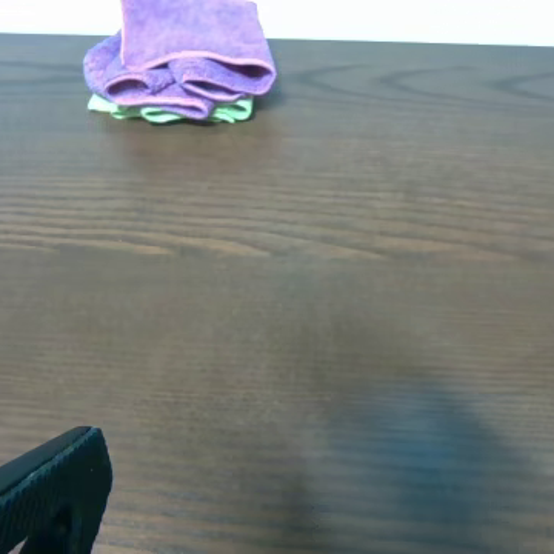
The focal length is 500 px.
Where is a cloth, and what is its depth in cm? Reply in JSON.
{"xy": [185, 60], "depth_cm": 39.2}
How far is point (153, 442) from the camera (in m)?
0.23
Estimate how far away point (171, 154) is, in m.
0.39
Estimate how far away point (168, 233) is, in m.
0.33
